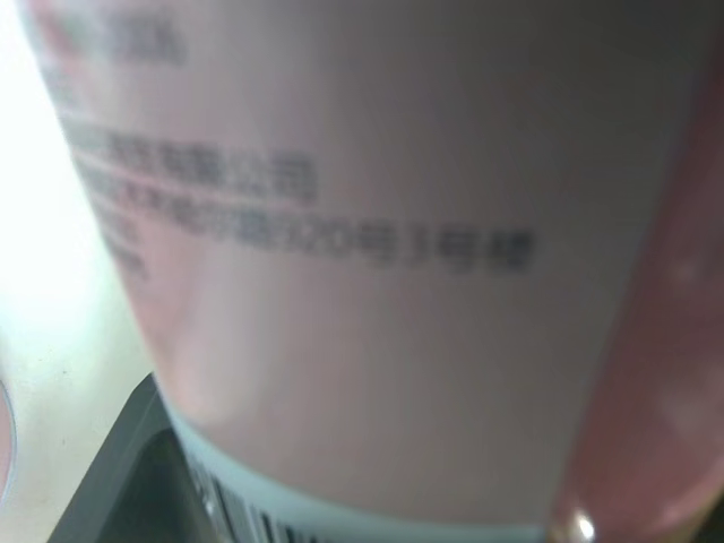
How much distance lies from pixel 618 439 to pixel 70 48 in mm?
98

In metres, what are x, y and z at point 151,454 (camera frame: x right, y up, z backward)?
(-0.027, -0.024, -0.057)

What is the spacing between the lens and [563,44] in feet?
0.145

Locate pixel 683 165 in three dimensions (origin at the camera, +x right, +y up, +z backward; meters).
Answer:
(0.037, 0.012, -0.051)

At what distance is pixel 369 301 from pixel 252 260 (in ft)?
0.051

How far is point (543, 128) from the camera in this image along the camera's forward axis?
4.7 centimetres

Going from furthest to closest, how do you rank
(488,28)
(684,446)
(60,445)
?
(60,445) > (684,446) > (488,28)

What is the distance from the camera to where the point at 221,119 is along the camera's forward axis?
53 mm

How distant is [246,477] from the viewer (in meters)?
0.063

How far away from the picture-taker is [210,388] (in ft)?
0.209

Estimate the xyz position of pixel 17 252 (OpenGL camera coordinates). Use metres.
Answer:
(-0.097, 0.004, -0.126)

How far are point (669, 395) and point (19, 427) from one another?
14.9 centimetres

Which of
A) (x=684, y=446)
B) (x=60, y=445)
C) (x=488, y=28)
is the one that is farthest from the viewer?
(x=60, y=445)

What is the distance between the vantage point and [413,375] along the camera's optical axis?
56mm

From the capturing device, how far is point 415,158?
49 millimetres

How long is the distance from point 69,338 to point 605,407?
0.128 metres

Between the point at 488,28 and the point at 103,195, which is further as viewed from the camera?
the point at 103,195

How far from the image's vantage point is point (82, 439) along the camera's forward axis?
11.6 cm

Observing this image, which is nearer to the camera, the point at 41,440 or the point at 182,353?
the point at 182,353

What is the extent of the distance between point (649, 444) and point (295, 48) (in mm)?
73

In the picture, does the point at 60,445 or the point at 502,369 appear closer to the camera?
the point at 502,369

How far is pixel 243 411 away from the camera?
6.2cm

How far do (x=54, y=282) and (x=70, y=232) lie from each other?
0.014 meters
